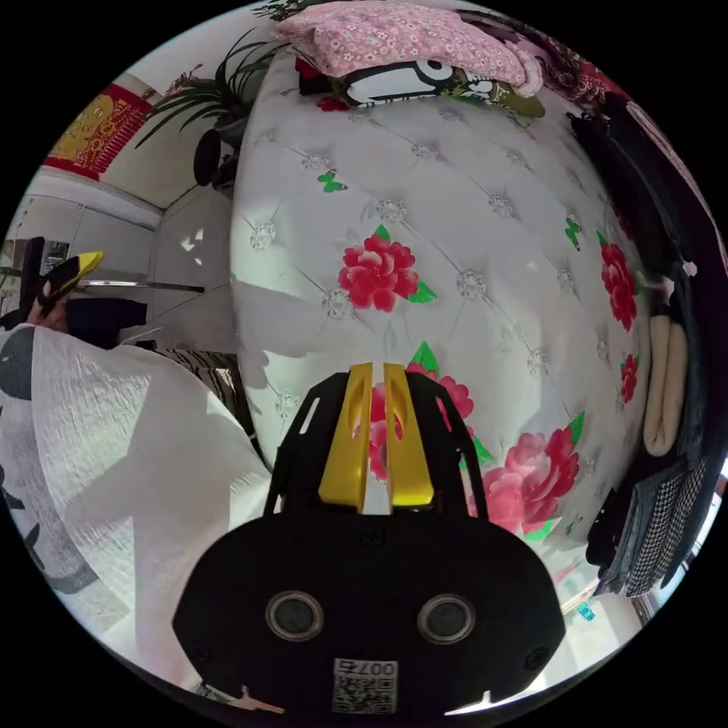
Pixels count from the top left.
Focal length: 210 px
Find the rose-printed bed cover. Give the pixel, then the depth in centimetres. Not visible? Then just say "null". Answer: (455,227), 17 cm
